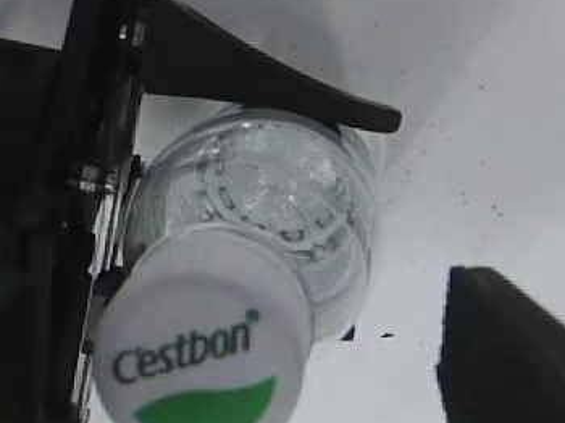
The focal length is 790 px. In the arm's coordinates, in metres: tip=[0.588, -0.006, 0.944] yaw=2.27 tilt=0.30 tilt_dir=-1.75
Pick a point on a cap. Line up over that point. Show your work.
Cap: at (205, 365)
Where the gripper would land: (241, 332)
Offset right in the image ≈ -0.004 m
Offset up in the image ≈ -0.002 m
Image right, in the arm's axes = (cos(yaw), sin(yaw)) = (cos(2.27), sin(2.27)) = (-0.644, 0.765)
Image up, in the arm's axes = (-sin(yaw), cos(yaw)) = (-0.765, -0.644)
Move = offset right * image right + offset up * image up = -0.004 * (-0.644, 0.765) + (-0.002) * (-0.765, -0.644) = (0.004, -0.002) m
Goal = tip + move = (0.588, -0.006) + (0.004, -0.002) = (0.592, -0.008) m
Length of the move = sqrt(0.004^2 + (-0.002)^2) = 0.004 m
Lined up before the move (within 0.02 m)? 0.004 < 0.02, so yes
